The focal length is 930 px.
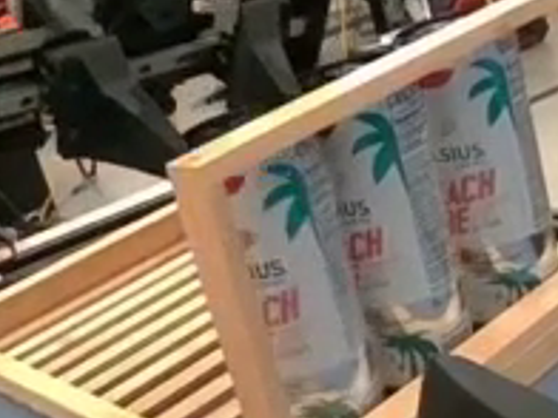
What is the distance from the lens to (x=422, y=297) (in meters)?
0.444

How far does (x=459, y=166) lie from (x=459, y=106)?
30 millimetres

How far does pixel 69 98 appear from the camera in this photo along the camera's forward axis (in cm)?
40.0

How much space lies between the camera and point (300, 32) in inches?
16.82

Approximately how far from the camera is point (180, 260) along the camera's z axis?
0.724 m

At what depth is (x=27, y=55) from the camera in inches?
15.85

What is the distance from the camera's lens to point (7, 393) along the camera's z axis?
1.879 ft

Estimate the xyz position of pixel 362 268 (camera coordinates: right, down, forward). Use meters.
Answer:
(0.036, 0.028, 0.437)

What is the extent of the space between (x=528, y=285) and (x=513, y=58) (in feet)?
0.372

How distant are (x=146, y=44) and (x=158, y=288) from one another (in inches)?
12.01

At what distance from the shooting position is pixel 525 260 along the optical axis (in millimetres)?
484

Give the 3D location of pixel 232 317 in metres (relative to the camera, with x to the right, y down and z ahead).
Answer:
(-0.018, 0.040, 0.338)

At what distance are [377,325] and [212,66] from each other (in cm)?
14.4

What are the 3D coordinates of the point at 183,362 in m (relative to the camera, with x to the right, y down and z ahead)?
(-0.059, 0.093, 0.554)

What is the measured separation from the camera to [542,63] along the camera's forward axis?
4.622m

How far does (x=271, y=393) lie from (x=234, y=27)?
0.549ft

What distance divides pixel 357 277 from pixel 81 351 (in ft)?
0.814

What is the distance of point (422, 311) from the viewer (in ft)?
1.462
